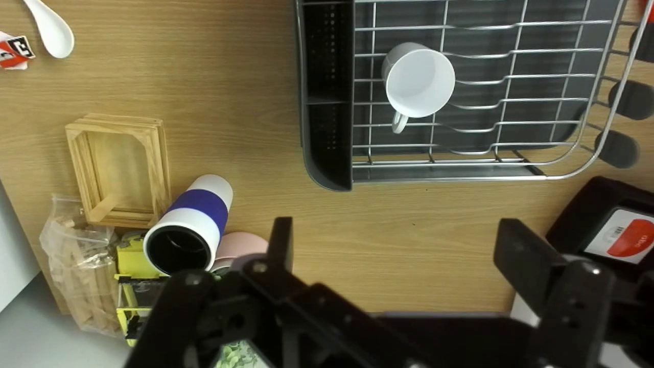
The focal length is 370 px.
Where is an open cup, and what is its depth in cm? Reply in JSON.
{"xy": [421, 85], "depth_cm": 40.7}
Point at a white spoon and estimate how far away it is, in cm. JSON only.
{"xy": [53, 33], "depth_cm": 48.8}
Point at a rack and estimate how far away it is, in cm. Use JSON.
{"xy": [474, 92], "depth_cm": 50.7}
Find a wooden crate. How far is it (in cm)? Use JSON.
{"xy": [120, 174], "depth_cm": 60.7}
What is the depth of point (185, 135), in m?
0.578
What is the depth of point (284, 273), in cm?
11.3
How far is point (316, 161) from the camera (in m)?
0.466
